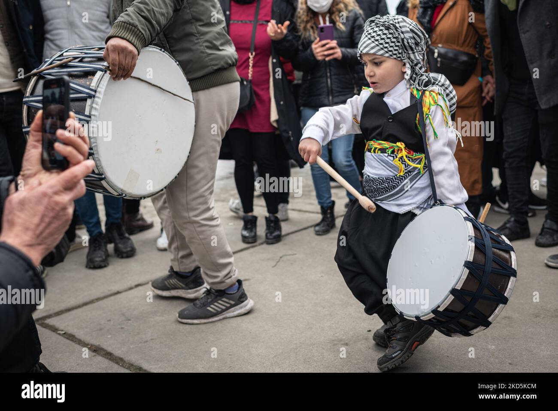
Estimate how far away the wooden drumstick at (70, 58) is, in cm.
217.8
